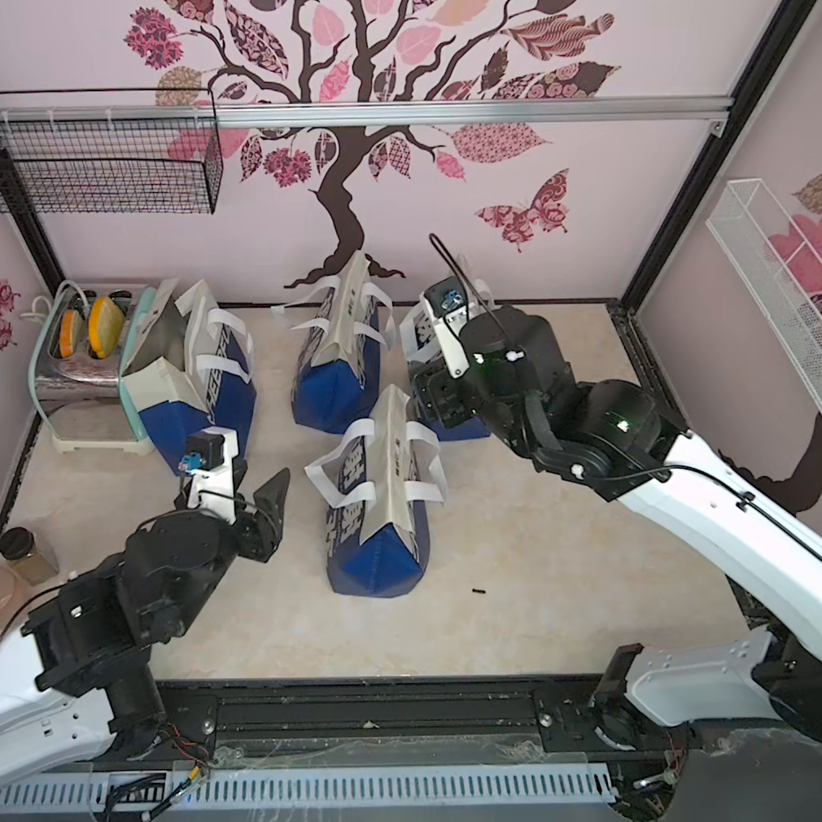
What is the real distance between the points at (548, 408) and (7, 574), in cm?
75.3
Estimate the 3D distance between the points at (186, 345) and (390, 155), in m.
0.50
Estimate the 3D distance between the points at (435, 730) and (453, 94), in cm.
92.0
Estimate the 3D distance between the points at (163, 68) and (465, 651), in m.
0.96
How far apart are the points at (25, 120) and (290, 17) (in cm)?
44.5
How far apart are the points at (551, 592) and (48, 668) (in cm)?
68.3
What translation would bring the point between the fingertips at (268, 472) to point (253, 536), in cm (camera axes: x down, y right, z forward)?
4.5, -0.5, -9.7
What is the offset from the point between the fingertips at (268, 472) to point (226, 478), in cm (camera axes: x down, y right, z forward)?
-1.4, -3.1, -10.5
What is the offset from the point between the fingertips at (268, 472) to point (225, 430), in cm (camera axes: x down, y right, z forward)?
-5.9, -3.4, -9.4
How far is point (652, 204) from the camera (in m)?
1.10
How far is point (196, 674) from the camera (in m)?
0.80
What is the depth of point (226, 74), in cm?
91.4
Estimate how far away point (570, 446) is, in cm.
44.7
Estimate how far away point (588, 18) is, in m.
0.86
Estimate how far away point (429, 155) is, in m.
1.03
